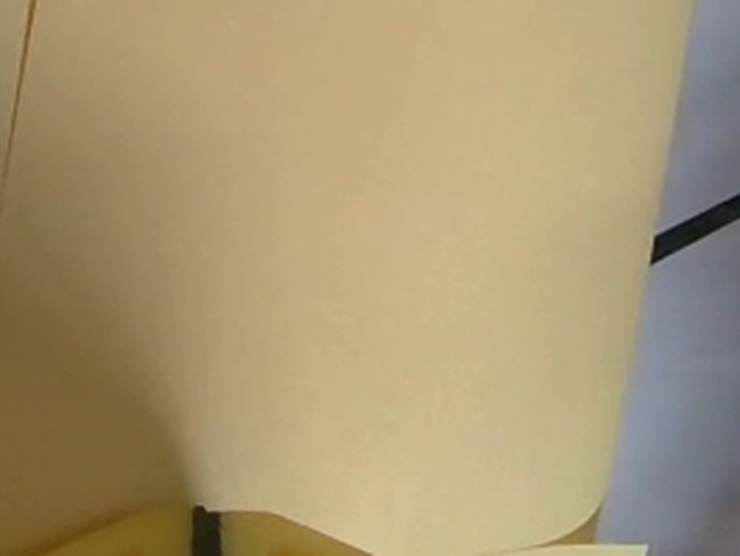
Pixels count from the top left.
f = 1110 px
(1) I'd like the distance from the camera to the surface at <252, 546>. Round it. Say it as you would aloud.
Solution: Nine centimetres
(2) distance camera the surface at <501, 509>
Round it. Say it as you would aloud.
Solution: Fourteen centimetres
(3) Is the surface at <213, 428> nearer than 14 centimetres to the camera or not? True or false?
Solution: True
(4) Work out whether the surface at <702, 230> or the surface at <65, 68> is the more distant one.
Solution: The surface at <702, 230>
